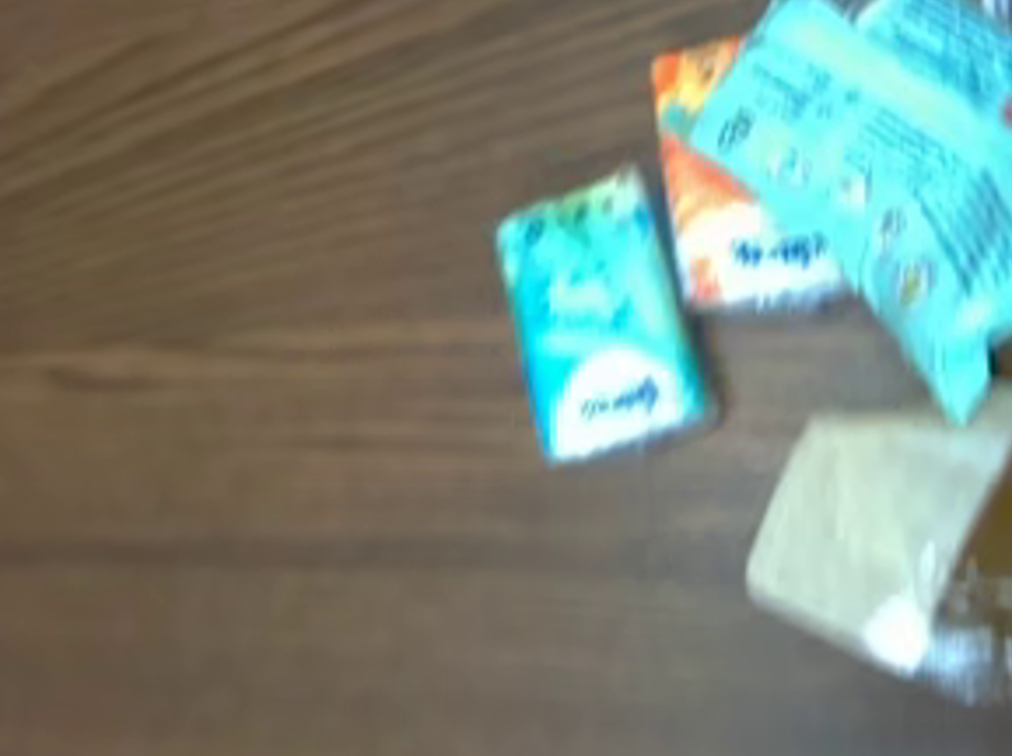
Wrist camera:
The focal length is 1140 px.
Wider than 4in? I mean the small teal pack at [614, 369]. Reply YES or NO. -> NO
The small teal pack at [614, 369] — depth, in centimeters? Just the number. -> 32.7
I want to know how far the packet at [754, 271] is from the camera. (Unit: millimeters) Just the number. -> 318
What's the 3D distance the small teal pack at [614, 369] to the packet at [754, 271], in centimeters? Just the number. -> 4.8
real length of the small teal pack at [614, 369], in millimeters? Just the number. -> 75
